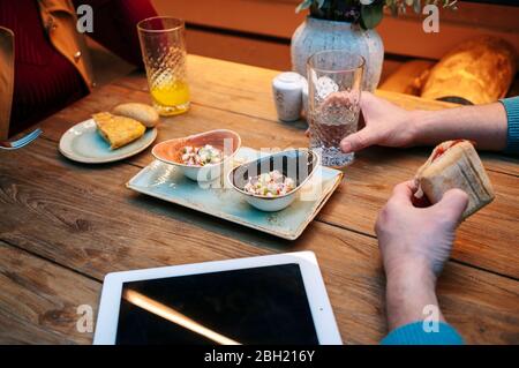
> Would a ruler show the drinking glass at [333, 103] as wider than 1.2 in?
Yes.
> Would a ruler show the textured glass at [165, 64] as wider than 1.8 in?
Yes.
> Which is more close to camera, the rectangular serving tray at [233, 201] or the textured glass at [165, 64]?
The rectangular serving tray.
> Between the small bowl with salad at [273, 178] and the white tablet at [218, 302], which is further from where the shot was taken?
The small bowl with salad.
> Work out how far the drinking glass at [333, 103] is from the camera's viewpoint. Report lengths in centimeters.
97.8 cm.
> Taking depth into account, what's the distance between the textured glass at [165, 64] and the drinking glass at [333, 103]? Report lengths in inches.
11.9 in.
